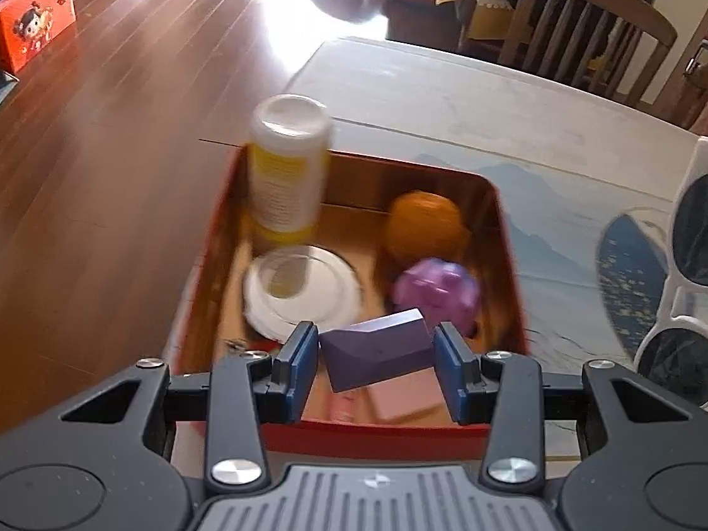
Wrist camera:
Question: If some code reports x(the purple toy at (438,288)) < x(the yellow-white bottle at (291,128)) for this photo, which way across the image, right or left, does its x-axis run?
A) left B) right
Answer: A) left

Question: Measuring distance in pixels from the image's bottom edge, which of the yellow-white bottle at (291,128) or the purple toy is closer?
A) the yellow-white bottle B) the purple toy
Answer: B) the purple toy

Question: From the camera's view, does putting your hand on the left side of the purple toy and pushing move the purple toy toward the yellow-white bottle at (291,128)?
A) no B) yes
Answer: A) no

